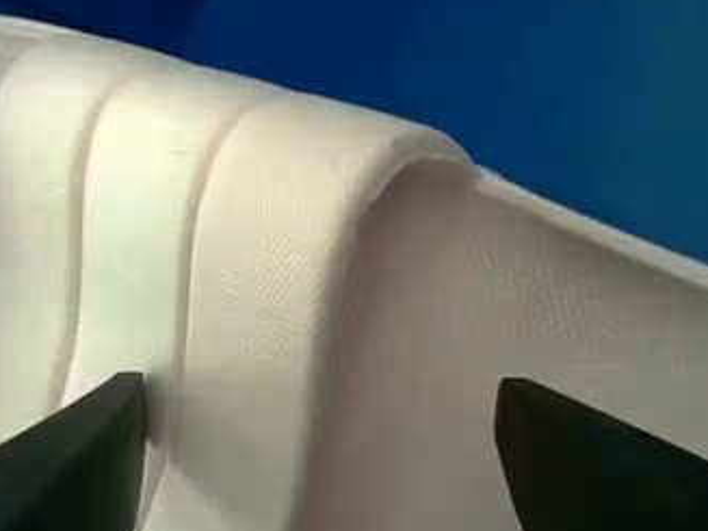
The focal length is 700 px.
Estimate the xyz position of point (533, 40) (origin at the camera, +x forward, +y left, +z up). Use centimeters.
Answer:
(20.8, -5.0, 6.3)

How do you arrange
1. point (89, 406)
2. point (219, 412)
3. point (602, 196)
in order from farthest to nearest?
point (602, 196) → point (219, 412) → point (89, 406)

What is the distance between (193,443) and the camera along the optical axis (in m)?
0.112

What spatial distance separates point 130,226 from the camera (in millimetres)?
111

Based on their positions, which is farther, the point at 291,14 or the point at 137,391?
the point at 291,14

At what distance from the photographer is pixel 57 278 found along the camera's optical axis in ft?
0.387

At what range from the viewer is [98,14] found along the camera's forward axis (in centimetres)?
20.5

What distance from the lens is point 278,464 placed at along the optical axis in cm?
10.6

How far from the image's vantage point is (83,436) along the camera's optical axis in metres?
0.077

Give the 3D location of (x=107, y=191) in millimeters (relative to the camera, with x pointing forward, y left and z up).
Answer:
(112, 41, 12)

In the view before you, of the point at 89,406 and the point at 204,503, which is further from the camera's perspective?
the point at 204,503

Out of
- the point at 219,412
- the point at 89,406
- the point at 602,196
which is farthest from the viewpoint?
the point at 602,196

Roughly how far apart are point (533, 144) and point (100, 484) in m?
0.161

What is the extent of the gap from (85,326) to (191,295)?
0.92 inches

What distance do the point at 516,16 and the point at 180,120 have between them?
0.133 m

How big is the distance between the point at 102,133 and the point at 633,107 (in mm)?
145

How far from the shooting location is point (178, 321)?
0.110 m

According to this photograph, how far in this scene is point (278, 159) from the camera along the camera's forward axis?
0.340ft

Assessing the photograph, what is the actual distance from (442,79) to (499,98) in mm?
18

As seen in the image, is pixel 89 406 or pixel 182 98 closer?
pixel 89 406

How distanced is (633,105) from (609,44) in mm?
18

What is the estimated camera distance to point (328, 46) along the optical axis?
0.227 m

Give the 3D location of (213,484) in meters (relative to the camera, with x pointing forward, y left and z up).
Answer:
(0.112, 0.023, -0.036)
